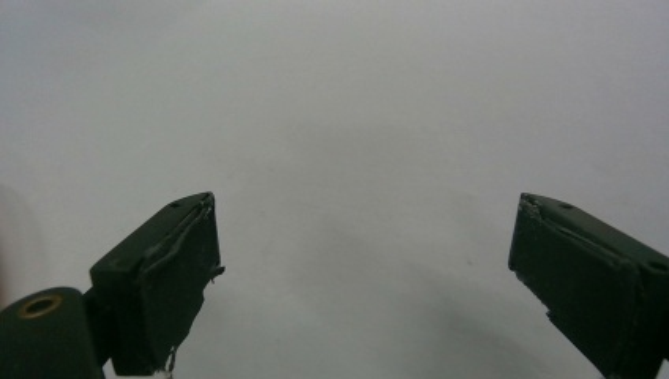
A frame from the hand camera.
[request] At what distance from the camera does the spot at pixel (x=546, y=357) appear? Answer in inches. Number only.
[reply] 4.3
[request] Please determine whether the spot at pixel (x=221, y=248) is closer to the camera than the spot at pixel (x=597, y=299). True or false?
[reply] false
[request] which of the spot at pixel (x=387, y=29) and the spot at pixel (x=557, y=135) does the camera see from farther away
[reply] spot at pixel (x=387, y=29)
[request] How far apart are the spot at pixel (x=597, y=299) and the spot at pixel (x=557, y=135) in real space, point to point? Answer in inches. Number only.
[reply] 4.7
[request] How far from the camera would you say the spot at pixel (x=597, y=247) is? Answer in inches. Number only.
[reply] 2.6
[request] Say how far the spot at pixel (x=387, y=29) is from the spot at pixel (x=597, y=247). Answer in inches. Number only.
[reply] 7.4
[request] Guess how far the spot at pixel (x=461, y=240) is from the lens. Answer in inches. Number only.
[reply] 5.2
